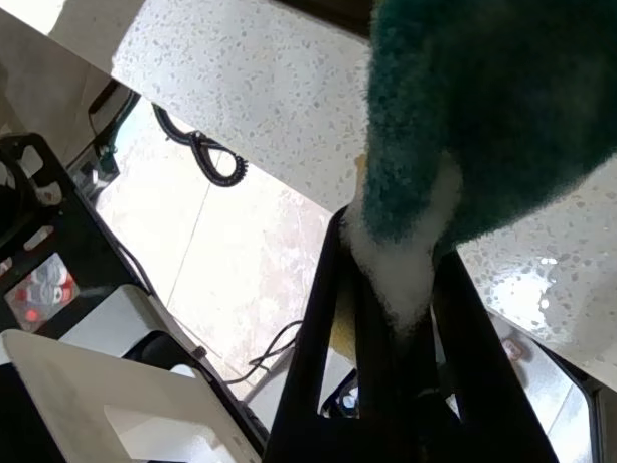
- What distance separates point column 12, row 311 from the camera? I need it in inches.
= 22.9
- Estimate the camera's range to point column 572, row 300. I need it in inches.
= 12.4
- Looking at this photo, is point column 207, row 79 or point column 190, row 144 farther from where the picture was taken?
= point column 190, row 144
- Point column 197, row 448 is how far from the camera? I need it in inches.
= 18.1
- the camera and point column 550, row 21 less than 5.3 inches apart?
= yep
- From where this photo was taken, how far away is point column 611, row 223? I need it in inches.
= 11.9
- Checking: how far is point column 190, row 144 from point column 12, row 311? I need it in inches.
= 43.6
